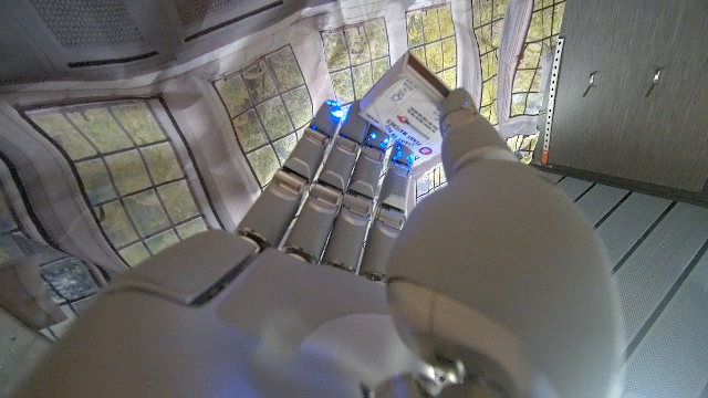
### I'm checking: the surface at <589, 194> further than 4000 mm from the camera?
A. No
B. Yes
A

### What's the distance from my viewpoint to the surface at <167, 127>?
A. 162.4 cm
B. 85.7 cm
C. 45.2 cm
C

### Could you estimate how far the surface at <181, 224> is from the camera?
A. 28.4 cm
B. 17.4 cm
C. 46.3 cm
C

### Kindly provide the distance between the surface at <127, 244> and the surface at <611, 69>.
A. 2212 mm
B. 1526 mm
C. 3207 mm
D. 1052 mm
A

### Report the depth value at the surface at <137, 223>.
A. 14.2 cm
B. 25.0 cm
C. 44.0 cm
C

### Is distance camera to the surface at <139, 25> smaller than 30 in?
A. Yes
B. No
A

